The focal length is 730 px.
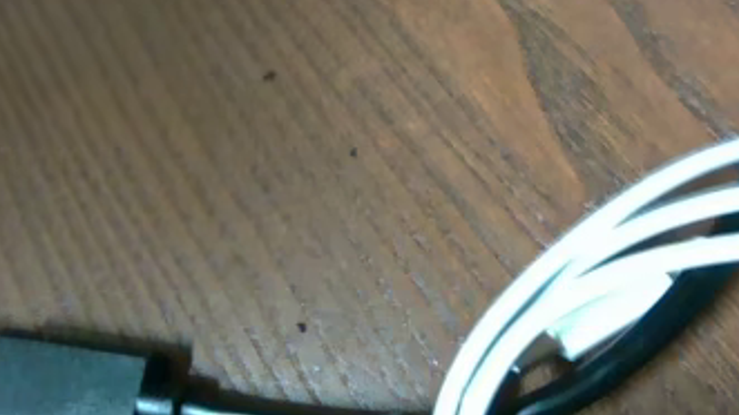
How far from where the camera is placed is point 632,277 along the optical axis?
0.094 meters

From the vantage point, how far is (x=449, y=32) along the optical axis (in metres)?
0.122

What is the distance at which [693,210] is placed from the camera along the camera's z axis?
9.5 centimetres

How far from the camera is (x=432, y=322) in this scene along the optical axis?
0.106m

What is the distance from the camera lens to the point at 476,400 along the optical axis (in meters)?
0.093

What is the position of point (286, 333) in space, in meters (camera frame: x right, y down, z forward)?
(-0.012, 0.019, 0.111)

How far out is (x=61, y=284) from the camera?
124 millimetres

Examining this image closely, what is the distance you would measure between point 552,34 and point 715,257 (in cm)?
4.6

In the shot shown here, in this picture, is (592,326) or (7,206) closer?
(592,326)

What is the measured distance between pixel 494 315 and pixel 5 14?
113mm

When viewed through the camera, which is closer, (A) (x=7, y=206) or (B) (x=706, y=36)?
(B) (x=706, y=36)

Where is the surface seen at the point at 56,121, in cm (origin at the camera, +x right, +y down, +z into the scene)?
(-5.6, -1.5, 13.6)

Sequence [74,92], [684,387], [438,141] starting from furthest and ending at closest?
1. [74,92]
2. [438,141]
3. [684,387]

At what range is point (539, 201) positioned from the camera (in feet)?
0.355

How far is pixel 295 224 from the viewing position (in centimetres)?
11.7

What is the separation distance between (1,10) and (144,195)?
5.4 cm

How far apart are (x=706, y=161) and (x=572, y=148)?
1.9cm

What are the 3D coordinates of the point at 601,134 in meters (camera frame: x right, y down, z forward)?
(0.035, -0.011, 0.109)

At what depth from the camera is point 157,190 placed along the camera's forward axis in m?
0.126

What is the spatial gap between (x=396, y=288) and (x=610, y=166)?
1.46 inches

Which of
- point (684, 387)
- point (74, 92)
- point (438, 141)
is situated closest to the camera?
point (684, 387)

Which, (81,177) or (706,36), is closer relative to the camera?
(706,36)

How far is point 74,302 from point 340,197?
0.048 metres
